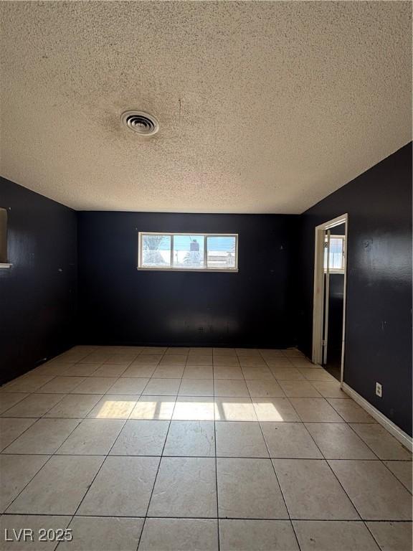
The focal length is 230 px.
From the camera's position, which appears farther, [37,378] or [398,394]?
[37,378]

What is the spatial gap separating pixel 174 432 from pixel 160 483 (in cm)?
47

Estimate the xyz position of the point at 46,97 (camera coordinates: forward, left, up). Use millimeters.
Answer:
(1392, 972, 1077)

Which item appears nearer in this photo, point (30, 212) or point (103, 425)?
point (103, 425)

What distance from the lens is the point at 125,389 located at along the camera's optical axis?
103 inches

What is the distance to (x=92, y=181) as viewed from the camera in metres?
2.76

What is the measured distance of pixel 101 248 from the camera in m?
4.21

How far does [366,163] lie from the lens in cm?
217

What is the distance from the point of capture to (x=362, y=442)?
1829 mm

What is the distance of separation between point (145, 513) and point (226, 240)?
3.63 m

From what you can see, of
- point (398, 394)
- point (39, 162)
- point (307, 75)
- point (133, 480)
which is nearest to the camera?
point (307, 75)

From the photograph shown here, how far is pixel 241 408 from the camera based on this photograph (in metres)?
2.27

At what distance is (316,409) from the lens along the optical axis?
229cm

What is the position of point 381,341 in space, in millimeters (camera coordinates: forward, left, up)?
(2064, -1578, -590)

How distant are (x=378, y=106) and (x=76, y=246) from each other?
14.6 ft

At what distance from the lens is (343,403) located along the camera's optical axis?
2.39 m

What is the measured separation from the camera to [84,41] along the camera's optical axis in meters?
1.06

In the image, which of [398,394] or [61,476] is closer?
[61,476]

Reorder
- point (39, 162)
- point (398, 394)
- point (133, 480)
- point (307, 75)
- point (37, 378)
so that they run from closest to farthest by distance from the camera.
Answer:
point (307, 75) → point (133, 480) → point (398, 394) → point (39, 162) → point (37, 378)

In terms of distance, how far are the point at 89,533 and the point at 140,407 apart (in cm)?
110

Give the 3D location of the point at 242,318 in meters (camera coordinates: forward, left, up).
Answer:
(4.17, -0.66, -0.78)

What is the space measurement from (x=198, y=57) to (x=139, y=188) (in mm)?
1988

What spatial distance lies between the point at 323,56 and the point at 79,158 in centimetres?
205
